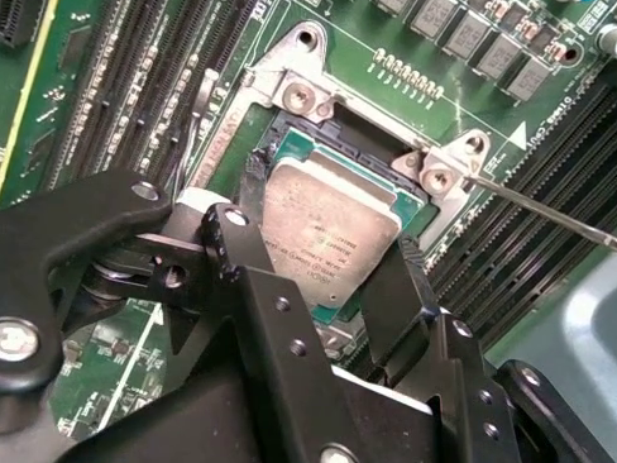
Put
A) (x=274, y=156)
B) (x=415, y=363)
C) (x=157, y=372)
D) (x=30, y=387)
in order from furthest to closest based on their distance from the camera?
(x=157, y=372) > (x=274, y=156) > (x=415, y=363) > (x=30, y=387)

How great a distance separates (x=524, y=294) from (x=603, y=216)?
0.113 feet

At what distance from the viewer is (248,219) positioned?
115mm

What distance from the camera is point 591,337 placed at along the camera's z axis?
0.532ft

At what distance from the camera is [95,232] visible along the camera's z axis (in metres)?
0.087

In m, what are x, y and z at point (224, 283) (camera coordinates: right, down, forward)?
(-0.016, 0.010, 0.094)

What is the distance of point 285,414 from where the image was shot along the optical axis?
6.5 cm

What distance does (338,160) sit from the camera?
0.142 metres

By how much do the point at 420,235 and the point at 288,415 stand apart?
10.5cm

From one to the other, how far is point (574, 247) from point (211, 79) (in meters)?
0.124

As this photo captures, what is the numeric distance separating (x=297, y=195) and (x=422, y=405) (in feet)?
0.225

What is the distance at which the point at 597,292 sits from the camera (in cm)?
16.8

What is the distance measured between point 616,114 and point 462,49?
5.0cm

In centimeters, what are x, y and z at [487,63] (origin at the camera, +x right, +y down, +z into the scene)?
(4.5, -4.2, 12.9)

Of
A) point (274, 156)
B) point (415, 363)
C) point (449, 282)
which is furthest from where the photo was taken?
point (449, 282)

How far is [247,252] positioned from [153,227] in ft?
0.069

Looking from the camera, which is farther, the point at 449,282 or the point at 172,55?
the point at 449,282

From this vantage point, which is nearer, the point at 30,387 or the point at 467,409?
the point at 30,387

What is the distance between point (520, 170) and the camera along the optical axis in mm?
151

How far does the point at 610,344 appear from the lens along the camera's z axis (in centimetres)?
15.6

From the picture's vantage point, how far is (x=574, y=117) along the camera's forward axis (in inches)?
5.63

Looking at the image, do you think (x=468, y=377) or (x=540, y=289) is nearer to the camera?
(x=468, y=377)

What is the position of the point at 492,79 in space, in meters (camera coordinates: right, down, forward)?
(0.048, -0.040, 0.134)
